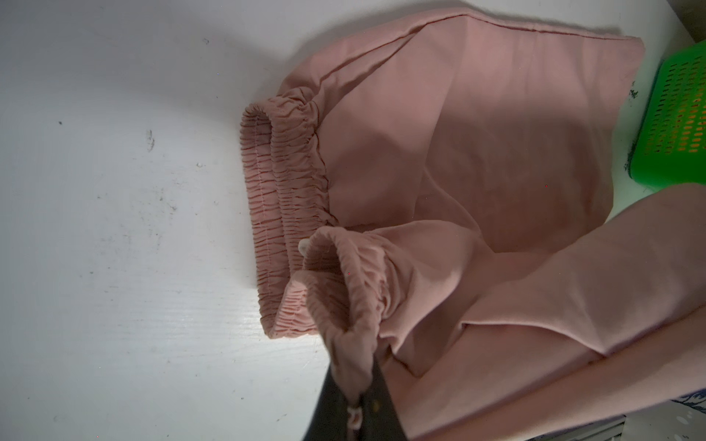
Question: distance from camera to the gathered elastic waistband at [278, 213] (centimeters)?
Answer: 18.4 cm.

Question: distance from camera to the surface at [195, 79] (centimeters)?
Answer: 16.8 cm.

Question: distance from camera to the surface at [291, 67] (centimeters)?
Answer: 19.0 cm.

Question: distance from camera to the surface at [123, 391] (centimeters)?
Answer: 18.1 cm.

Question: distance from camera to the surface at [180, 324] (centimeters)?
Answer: 18.8 cm.

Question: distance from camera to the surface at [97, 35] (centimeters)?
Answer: 14.7 cm.

